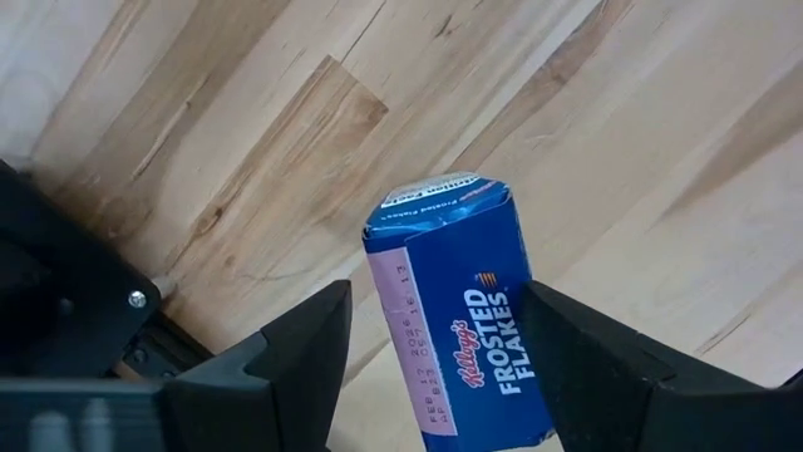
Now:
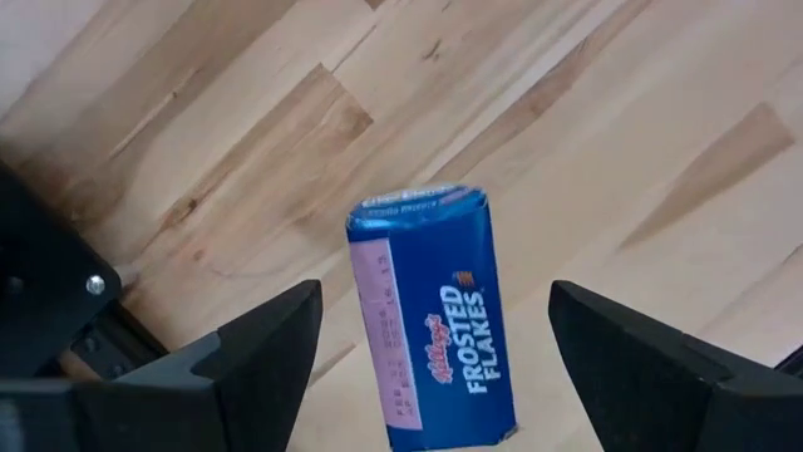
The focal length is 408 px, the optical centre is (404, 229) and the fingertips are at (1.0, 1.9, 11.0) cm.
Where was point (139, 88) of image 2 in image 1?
[155, 102]
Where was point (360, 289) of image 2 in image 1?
[382, 299]
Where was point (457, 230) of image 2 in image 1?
[478, 228]
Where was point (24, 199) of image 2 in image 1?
[63, 223]
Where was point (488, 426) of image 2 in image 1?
[524, 426]
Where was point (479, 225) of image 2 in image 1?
[502, 221]
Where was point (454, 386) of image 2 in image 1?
[487, 389]
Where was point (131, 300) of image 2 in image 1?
[172, 310]
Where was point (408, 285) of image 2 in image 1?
[430, 291]
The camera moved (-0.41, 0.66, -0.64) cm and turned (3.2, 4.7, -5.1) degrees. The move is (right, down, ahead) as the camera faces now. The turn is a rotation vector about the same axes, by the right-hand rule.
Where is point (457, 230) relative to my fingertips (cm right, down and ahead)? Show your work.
Match in image 1: (478, 228)
Lens distortion: small
Corrected for the turn = (478, 228) rotated by (-3.2, -4.7, 5.1) degrees = (443, 256)
Disparity in y = 256 − 230 = 26 px
Pixels from centre = 256 − 229 = 27 px
Depth = (focal length × move down − pixels from centre × move ahead) ÷ disparity = (408 × 0.66 − 27 × (-0.64)) ÷ 26 = (269.28 − (-17.28)) ÷ 26 = 286.56 ÷ 26 = 11.0 cm
Right of the camera = (x − centre x) × depth ÷ focal length = (457 − 404) × 11.0 ÷ 408 = 1.4 cm
Down from the camera = (y − centre y) × depth ÷ focal length = (230 − 229) × 11.0 ÷ 408 = 0.0 cm
Offset = (right, down, depth) − fingertips = (1.4, 0.0, 11.0) − (1.0, 1.9, 11.0) = (0.4, -1.9, 0.0) cm
Is that point where the fingertips would close? maybe
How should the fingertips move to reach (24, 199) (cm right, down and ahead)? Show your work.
Match in image 1: (63, 223)
Lens distortion: small
Corrected for the turn = (63, 223) rotated by (-3.2, -4.7, 5.1) degrees = (3, 212)
Disparity in x = 3 − 24 = -21 px
Pixels from centre = 3 − 404 = -401 px
Depth = (focal length × move right − pixels from centre × move ahead) ÷ disparity = (408 × (-0.41) − (-401) × (-0.64)) ÷ (-21) = (-167.28 − 256.64) ÷ (-21) = -423.92 ÷ (-21) = 20.2 cm
Right of the camera ≈ -19.1 cm
Down from the camera ≈ -1.5 cm
Offset = (right, down, depth) − fingertips = (-19.1, -1.5, 20.2) − (1.0, 1.9, 11.0) = (-20.1, -3.4, 9.2) cm
Is that point where the fingertips would close? no
